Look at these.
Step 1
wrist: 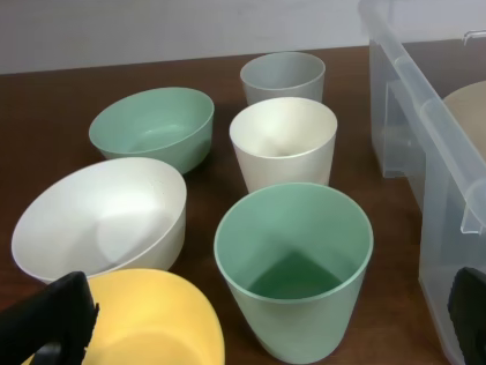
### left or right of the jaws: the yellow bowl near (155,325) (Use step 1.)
left

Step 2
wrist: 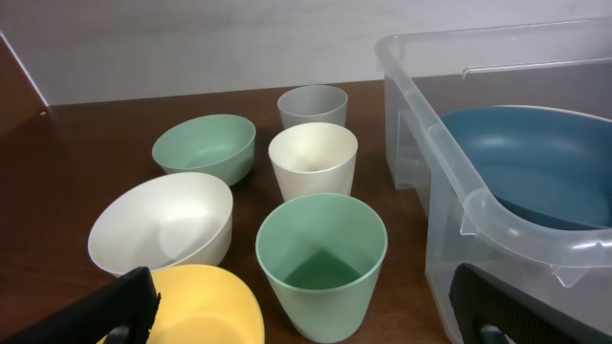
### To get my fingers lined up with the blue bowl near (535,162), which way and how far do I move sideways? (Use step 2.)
right: 24.0 cm

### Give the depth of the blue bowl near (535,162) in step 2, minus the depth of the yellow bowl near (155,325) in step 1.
9.1 cm

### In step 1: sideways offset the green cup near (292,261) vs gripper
right: 1.1 cm

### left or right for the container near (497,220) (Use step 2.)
right

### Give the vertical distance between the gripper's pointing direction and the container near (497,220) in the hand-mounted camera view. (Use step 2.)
up: 0.2 cm

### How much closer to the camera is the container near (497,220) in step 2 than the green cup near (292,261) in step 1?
12.3 cm

